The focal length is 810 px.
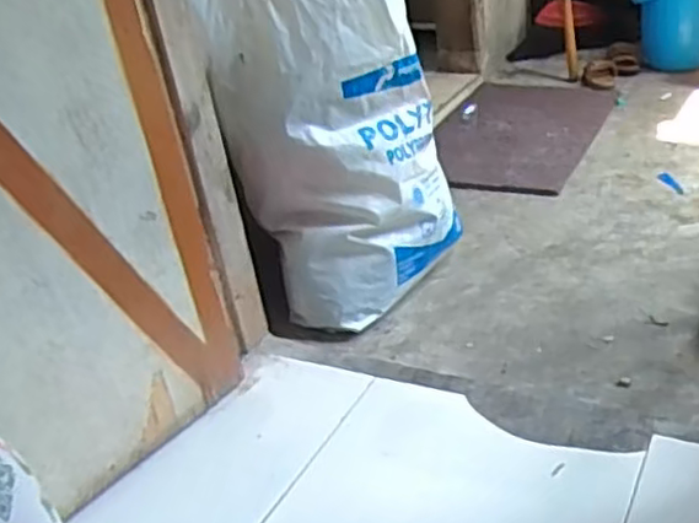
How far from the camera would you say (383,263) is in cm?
130.0

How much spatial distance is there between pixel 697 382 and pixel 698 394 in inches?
1.09

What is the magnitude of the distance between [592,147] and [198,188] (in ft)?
3.407

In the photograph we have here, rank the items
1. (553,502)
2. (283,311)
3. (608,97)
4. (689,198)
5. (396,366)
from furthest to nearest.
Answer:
(608,97)
(689,198)
(283,311)
(396,366)
(553,502)

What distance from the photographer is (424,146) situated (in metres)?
1.337

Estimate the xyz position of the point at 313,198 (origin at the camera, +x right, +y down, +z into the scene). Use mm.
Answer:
(-53, -99, 1276)

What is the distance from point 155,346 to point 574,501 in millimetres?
551

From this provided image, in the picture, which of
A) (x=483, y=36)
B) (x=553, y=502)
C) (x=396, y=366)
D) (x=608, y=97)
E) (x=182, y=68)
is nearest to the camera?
(x=553, y=502)

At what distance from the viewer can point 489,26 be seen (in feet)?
7.696

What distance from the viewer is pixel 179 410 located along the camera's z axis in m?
1.116

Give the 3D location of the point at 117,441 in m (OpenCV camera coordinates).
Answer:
(-0.284, 0.223, 1.053)

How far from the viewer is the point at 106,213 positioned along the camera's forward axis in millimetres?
977

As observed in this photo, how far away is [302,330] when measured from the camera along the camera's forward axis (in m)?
1.341

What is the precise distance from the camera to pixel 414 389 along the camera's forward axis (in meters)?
1.131

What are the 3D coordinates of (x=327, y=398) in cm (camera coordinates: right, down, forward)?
(-2.8, 18.9, 113.5)

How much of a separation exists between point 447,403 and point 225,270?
0.372 meters

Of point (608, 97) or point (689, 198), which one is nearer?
point (689, 198)

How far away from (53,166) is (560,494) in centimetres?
67.3

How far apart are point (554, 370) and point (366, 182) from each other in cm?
40.8

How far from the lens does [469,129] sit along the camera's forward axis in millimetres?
2010

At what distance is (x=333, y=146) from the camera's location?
125.8cm

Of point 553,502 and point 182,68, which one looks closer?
point 553,502
